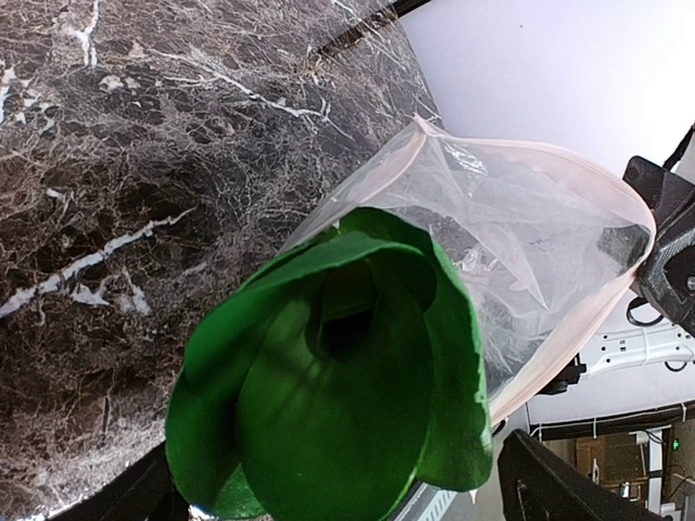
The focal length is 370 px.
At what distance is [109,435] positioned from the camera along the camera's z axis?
5.65 inches

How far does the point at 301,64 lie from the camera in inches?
13.48

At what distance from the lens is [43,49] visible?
14.5 centimetres

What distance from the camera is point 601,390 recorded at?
605 millimetres

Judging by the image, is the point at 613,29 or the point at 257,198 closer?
the point at 257,198

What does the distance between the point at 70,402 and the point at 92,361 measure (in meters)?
0.02

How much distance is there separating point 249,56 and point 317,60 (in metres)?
0.11

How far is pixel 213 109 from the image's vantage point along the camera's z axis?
24.2cm

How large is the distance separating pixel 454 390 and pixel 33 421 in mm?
173

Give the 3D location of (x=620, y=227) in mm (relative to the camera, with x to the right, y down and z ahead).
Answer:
(103, -13, 108)

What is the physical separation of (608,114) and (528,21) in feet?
0.83

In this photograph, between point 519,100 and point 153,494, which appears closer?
point 153,494

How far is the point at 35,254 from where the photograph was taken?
13.6 cm

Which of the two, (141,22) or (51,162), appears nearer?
(51,162)

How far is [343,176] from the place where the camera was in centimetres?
35.1

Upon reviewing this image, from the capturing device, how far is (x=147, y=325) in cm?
17.7

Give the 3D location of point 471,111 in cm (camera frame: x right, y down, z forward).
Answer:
(27.9, -31.5, 70.2)
